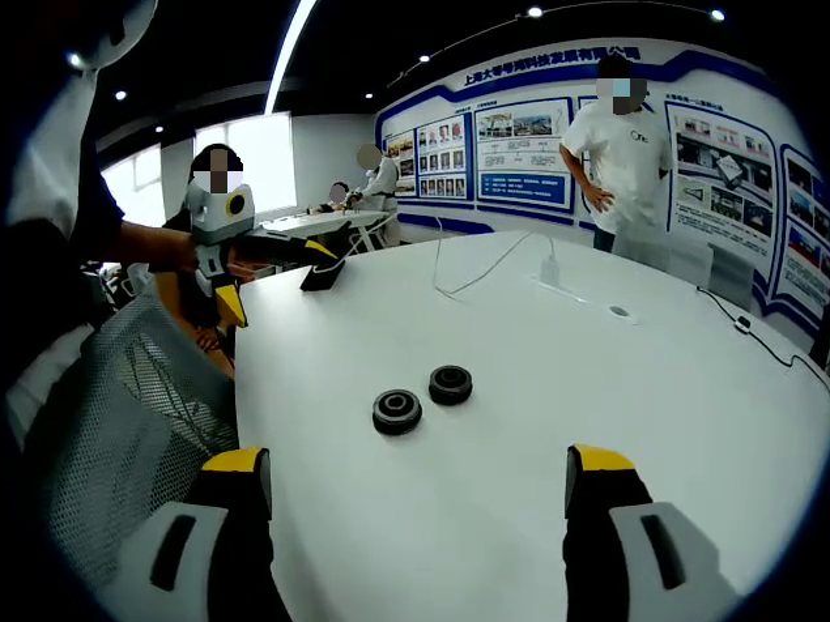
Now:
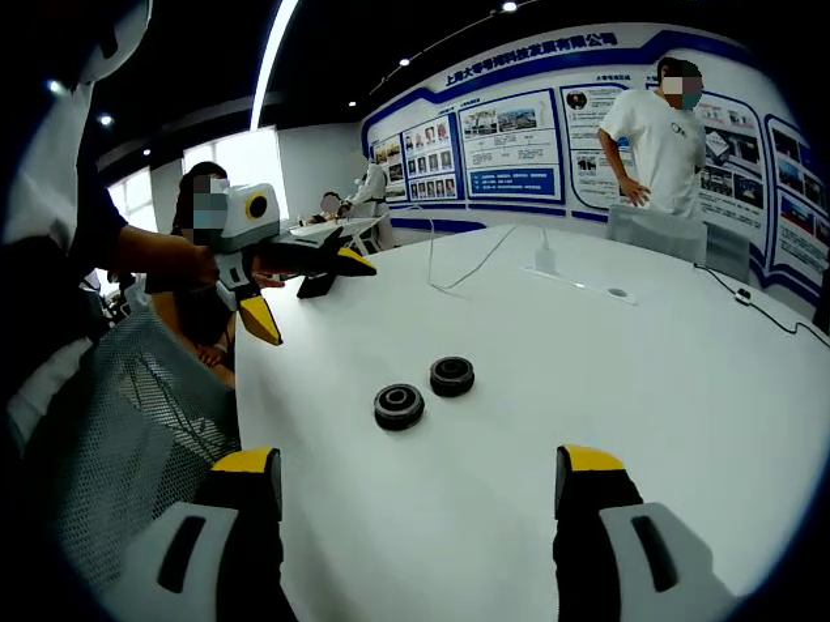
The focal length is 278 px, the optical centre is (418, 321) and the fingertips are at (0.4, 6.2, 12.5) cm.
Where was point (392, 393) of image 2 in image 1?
[392, 399]
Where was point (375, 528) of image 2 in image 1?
[367, 531]
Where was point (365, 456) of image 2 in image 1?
[361, 459]
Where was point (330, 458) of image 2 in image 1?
[325, 459]
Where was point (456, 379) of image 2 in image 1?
[455, 389]
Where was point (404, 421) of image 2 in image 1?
[401, 427]
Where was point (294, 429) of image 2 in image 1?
[291, 427]
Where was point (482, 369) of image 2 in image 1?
[481, 378]
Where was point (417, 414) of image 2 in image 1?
[414, 421]
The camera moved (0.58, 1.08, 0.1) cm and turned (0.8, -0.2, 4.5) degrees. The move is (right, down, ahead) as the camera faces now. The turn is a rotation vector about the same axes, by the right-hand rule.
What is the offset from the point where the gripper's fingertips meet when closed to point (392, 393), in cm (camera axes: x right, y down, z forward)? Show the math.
Same point in image 1: (392, 399)
Lens distortion: small
With the camera's turn undone = (392, 399) rotated by (-0.8, 0.2, -4.5) degrees = (399, 405)
Parallax in y = 405 - 393 = 12 px
Pixels from centre = 405 - 321 = 84 px
Depth = (focal length × move down - pixels from centre × move ahead) / parallax = (278 × 1.08 - 84 × 0.1) / 12 = (300.24 - 8.4) / 12 = 291.84 / 12 = 24.3 cm
Right of the camera ≈ -2.3 cm
Down from the camera ≈ 6.5 cm
From the fingertips = (right, down, depth) - fingertips = (-2.3, 6.5, 24.3) - (0.4, 6.2, 12.5) = (-2.7, 0.3, 11.8) cm
Between the fingers? no
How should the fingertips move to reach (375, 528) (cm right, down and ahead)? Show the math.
Same point in image 1: (367, 531)
Lens distortion: too large to triangulate
Depth by eye ≈ 14.1 cm
Right of the camera ≈ -2.8 cm
Down from the camera ≈ 13.3 cm
From the fingertips = (right, down, depth) - fingertips = (-2.8, 13.3, 14.1) - (0.4, 6.2, 12.5) = (-3.2, 7.1, 1.6) cm
Between the fingers? no
